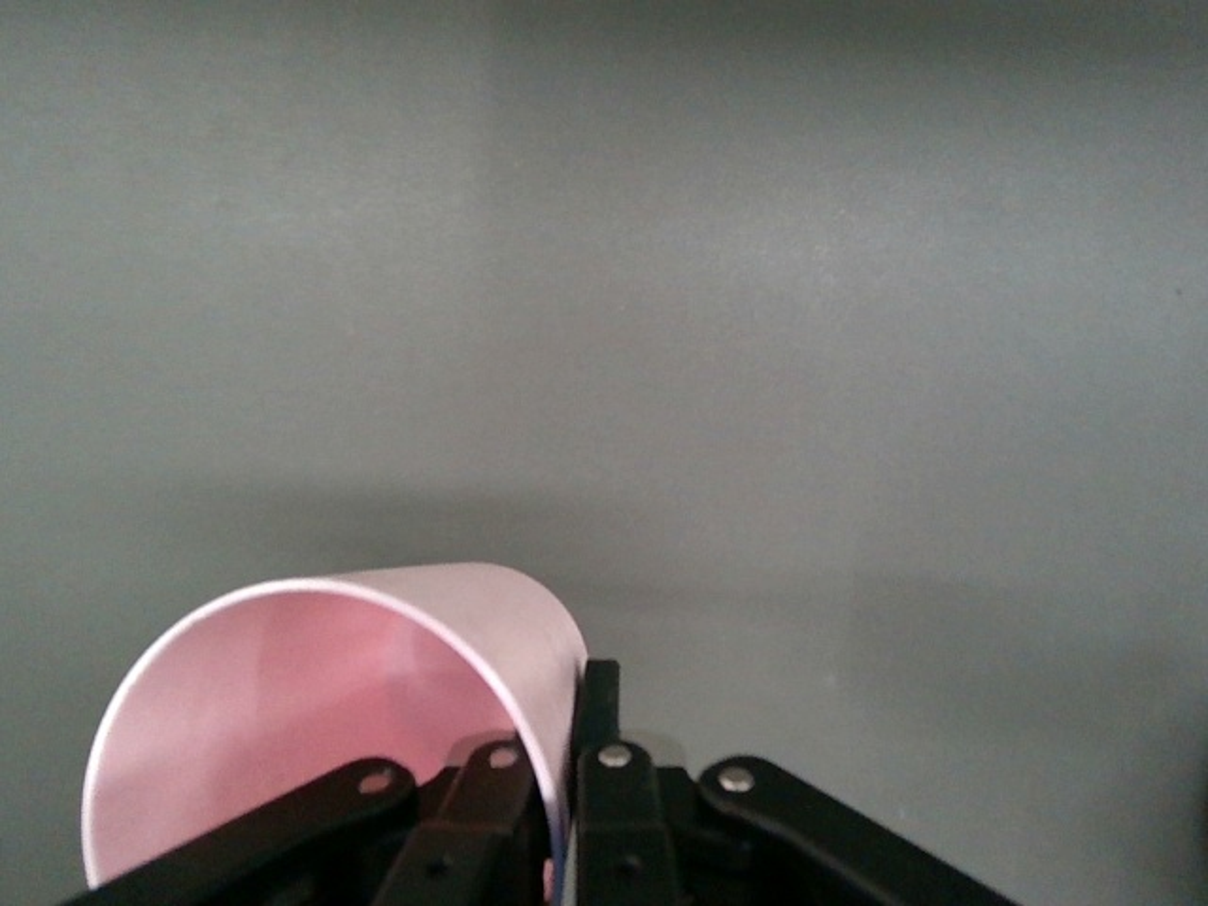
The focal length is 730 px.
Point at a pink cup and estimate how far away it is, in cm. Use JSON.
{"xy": [319, 706], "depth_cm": 19.4}
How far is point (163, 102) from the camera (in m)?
0.370
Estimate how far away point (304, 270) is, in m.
0.376
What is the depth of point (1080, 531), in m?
0.366
